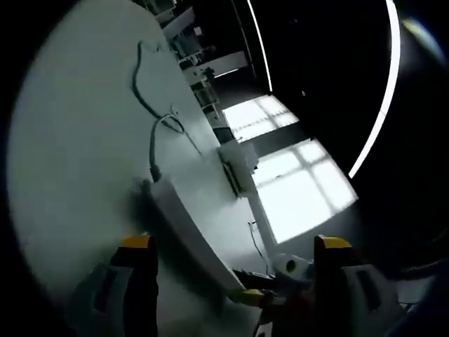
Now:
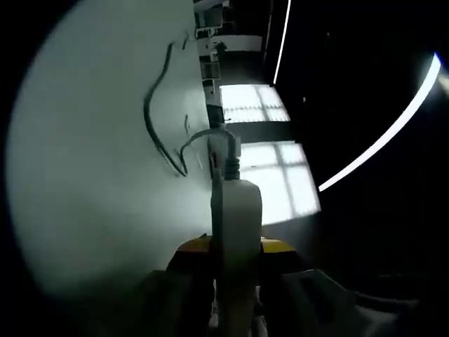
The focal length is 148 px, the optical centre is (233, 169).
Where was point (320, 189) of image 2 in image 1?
[351, 177]
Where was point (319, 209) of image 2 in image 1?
[356, 197]
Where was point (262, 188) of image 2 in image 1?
[293, 195]
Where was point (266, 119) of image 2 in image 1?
[276, 126]
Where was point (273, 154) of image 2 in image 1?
[294, 157]
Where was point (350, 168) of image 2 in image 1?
[370, 143]
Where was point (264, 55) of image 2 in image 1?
[252, 67]
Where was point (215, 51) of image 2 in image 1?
[204, 78]
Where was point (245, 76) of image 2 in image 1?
[243, 94]
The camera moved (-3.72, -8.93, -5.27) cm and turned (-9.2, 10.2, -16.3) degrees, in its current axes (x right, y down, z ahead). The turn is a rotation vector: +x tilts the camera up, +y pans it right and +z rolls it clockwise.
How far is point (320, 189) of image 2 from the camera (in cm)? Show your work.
In image 1: (351, 177)
Lens distortion: too large to triangulate
Depth by eye ≈ 241.8 cm
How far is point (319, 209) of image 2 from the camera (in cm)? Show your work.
In image 1: (356, 197)
Lens distortion: too large to triangulate
Depth by eye ≈ 264.6 cm
